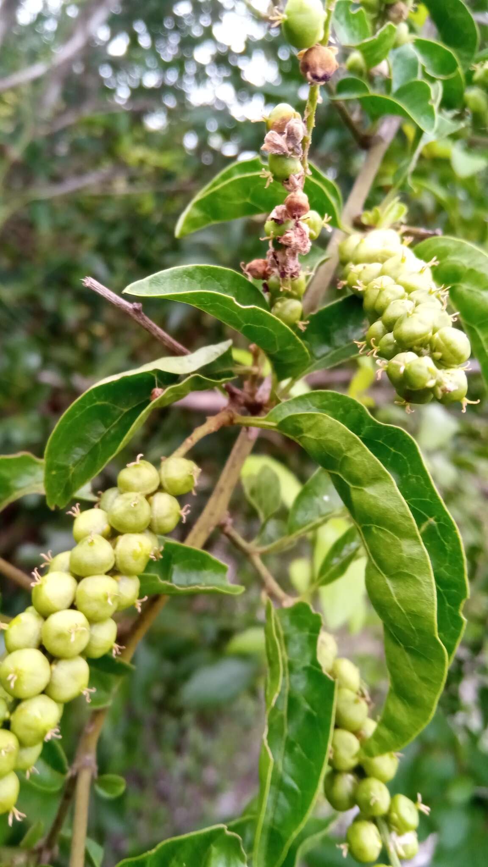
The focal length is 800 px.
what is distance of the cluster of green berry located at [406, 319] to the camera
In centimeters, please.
About 12.6 centimeters.

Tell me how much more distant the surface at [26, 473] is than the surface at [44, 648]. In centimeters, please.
About 4.5 centimeters.

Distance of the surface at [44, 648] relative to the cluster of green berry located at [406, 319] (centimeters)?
About 7.8 centimeters.

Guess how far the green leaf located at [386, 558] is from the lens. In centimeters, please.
About 12.6 centimeters.

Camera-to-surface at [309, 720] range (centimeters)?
About 14.3 centimeters.

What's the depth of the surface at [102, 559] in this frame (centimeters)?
About 12.9 centimeters.

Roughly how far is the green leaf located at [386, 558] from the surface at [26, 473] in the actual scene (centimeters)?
About 8.4 centimeters.

